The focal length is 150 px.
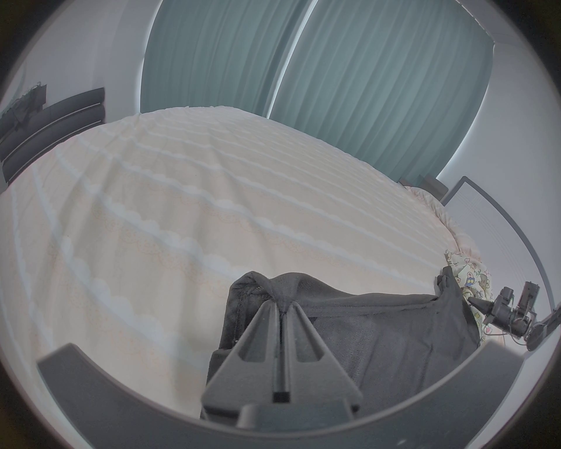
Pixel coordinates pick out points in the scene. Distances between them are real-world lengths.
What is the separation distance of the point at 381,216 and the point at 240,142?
0.416 metres

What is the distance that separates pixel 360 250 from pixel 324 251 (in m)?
0.072

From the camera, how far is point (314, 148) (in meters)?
0.616

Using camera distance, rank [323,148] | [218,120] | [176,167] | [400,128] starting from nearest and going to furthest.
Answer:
[176,167] → [218,120] → [323,148] → [400,128]

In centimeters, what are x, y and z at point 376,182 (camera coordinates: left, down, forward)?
(-46.2, -20.2, 63.5)

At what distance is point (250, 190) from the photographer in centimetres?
22.7

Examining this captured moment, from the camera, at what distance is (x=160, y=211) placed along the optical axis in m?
0.143

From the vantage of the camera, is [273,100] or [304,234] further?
[273,100]

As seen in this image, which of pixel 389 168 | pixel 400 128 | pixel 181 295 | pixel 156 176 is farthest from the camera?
pixel 389 168

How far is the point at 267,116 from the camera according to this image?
1112mm

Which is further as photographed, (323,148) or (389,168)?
(389,168)

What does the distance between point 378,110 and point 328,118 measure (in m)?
0.439

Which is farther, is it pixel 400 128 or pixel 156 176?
pixel 400 128

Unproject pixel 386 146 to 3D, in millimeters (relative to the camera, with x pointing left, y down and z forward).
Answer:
(-975, -707, 1109)

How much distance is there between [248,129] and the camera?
50.0 centimetres

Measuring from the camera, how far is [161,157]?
21.3 centimetres

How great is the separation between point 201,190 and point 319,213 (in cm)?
18.2

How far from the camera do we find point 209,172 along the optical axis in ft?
0.735

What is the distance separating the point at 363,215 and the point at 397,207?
1.045 ft

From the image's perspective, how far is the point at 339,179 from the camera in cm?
42.2

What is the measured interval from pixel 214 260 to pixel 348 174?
52.5 centimetres

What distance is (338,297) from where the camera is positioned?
0.446 ft

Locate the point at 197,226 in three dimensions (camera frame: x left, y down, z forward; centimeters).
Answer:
(8.7, 0.2, 15.0)
